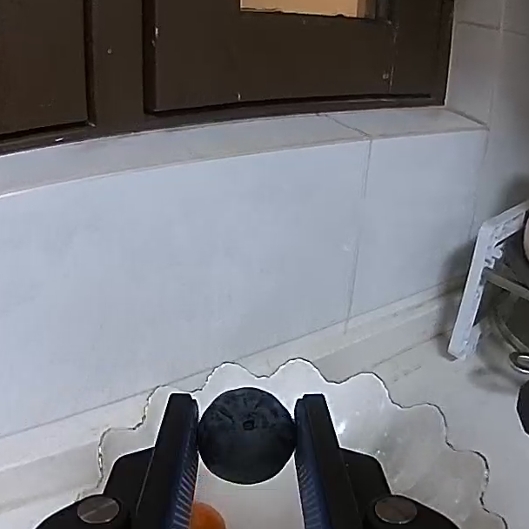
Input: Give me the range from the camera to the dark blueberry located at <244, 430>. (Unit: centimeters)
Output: 11.3 cm
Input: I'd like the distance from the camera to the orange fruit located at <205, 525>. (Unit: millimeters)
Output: 339 mm
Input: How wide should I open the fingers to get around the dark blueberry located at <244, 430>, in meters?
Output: 0.022 m
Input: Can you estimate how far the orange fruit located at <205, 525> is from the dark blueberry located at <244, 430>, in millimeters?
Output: 266 mm
